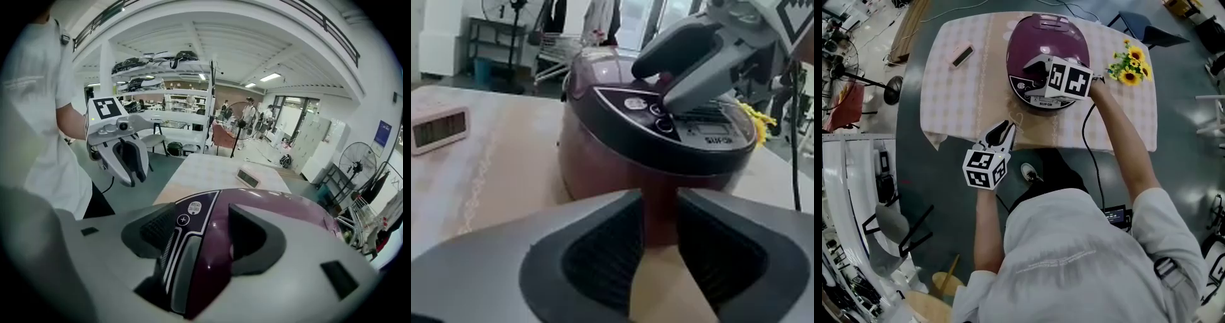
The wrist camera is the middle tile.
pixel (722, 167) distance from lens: 19.1 cm.
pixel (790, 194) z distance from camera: 48.0 cm.
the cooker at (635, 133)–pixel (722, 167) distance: 9.1 cm.
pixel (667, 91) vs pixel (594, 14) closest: Pixel (667, 91).
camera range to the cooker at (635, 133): 18.3 cm.
